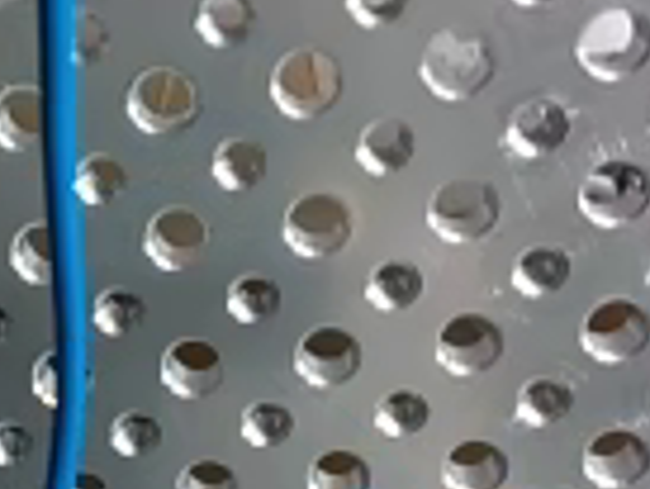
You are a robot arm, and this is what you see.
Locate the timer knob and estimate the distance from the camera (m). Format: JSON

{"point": null, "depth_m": null}

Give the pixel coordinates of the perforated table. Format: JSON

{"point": [590, 277]}

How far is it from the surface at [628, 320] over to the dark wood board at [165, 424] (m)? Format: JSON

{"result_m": null}

